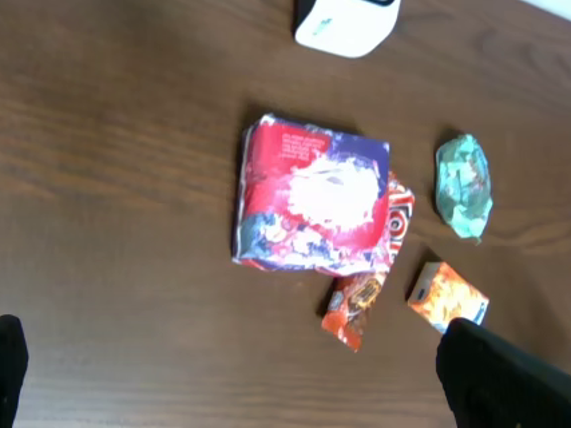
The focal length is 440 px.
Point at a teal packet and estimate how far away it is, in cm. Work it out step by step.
Location: (464, 201)
Edge pixels: (464, 135), (464, 237)
Apparent span = 237 - 135 = 102 px
True span ≈ 10.7 cm
Distance from the camera = focal length · true span / apparent span = 440 · 10.7 / 102 = 46.2 cm
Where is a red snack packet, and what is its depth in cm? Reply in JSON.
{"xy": [357, 288], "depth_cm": 39.0}
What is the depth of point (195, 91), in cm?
39.0
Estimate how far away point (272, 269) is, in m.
0.390
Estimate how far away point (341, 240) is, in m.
0.346
